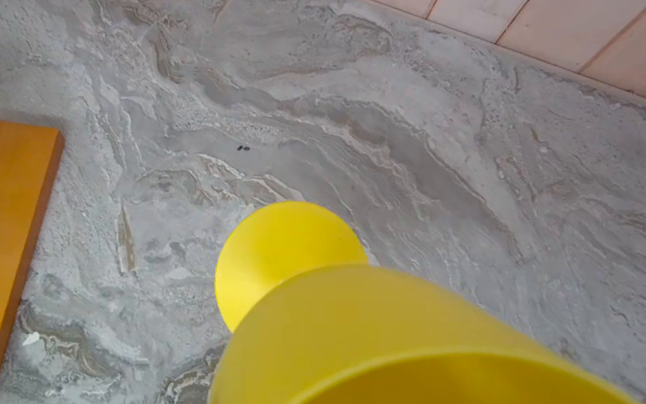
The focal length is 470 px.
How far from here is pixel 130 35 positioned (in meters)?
0.406

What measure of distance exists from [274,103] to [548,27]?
243mm

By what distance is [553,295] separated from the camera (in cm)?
40.3

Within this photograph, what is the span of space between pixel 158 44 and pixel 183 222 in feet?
0.536

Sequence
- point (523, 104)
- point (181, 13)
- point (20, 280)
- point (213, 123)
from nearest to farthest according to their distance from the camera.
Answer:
point (20, 280) < point (213, 123) < point (181, 13) < point (523, 104)

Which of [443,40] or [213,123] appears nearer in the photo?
[213,123]

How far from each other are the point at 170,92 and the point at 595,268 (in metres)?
0.352

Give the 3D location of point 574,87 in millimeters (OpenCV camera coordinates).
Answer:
(201, -92, 467)

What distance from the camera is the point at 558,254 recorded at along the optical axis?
41.5 cm

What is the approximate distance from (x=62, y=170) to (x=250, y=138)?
162 millimetres

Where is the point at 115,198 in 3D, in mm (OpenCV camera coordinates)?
(-169, -2, 358)

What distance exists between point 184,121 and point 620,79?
37.9 centimetres

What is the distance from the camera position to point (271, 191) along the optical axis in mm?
386

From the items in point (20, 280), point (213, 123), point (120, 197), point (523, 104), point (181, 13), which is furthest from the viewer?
point (523, 104)

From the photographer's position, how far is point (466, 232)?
0.406 metres

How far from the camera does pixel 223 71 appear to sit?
41.3 cm

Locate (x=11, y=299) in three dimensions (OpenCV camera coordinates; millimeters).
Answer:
(-224, 67, 301)

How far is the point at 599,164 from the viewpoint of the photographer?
0.447 m

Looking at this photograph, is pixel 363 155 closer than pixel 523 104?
Yes

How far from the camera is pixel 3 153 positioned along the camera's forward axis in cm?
32.9

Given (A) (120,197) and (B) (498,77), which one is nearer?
(A) (120,197)

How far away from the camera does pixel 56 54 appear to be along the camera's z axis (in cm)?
38.6

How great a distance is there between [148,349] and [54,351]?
0.230 ft
